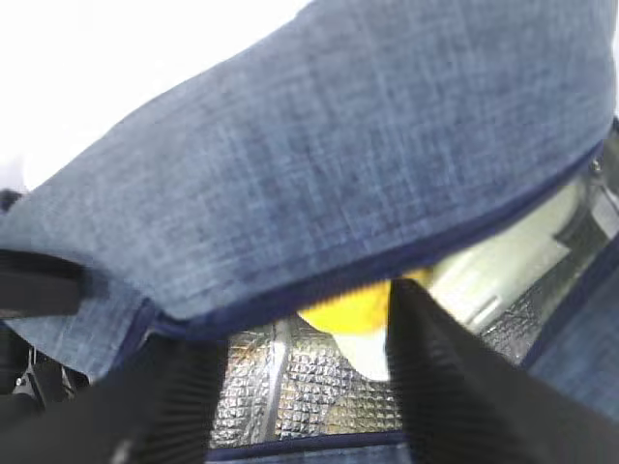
What's nearer the camera in this picture, the spot at (400,329) or the spot at (512,390)? spot at (512,390)
How far off is the spot at (512,390) from the spot at (153,434)? [millimeters] No need to be exact. Leave out the unit. 53
Please report the distance between the lens and the spot at (455,440). [millimeters] No need to be exact. Leave out the unit. 75
How far off is the spot at (586,420) from whoever took this picture? [millimeters] No need to be exact. Leave out the unit. 65
